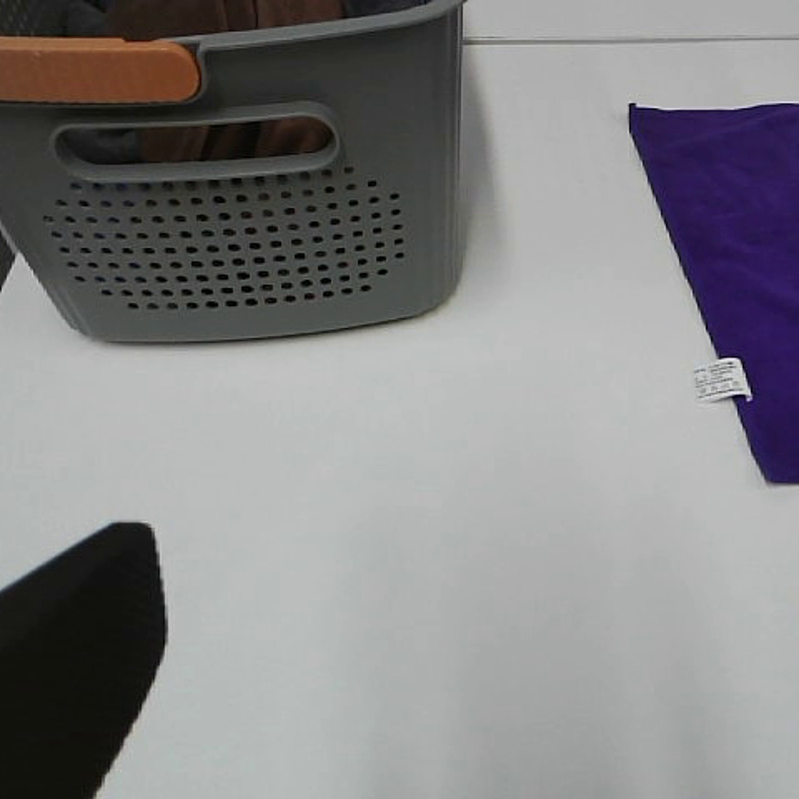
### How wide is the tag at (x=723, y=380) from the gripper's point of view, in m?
Somewhere near 0.027 meters.

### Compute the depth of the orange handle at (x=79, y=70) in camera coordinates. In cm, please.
31.4 centimeters.

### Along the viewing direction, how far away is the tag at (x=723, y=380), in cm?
Roughly 45.5 centimeters from the viewpoint.

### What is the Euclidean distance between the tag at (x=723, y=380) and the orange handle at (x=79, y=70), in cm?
33.9 centimeters

